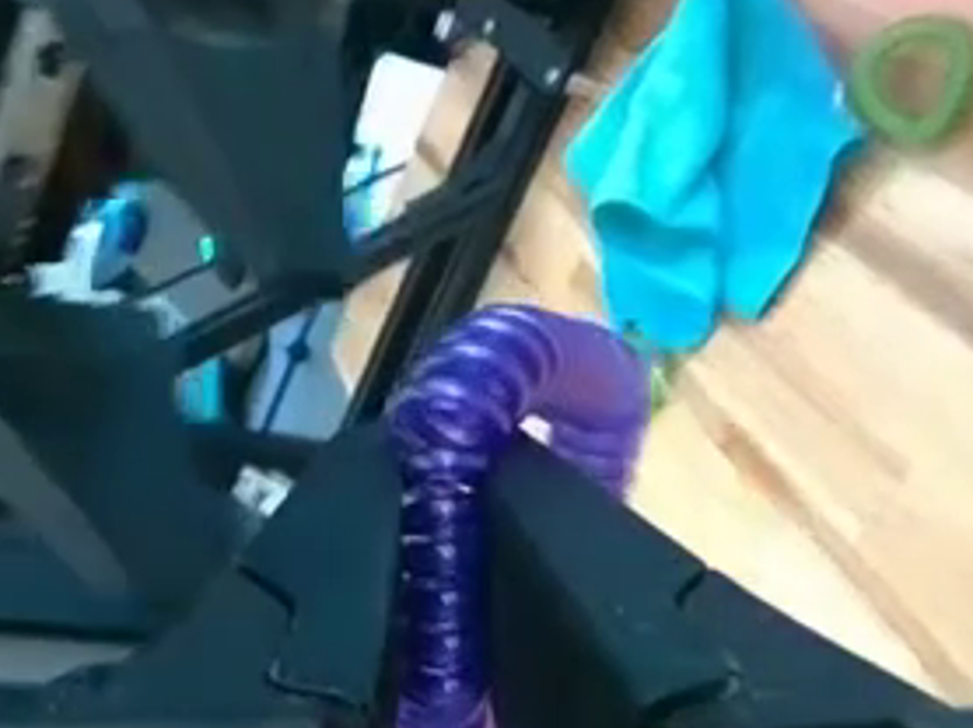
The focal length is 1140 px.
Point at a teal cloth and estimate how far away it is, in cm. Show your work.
Location: (715, 141)
Opposite edges: (610, 307), (811, 30)
Span in the image = sqrt((811 - 610)^2 + (307 - 30)^2) = 342 px
Physical span ≈ 15.8 cm
Depth = focal length * physical span / span in the image = 1140 * 15.8 / 342 = 52.7 cm
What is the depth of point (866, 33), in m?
0.474
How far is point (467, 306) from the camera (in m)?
0.754
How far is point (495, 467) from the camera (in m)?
0.094
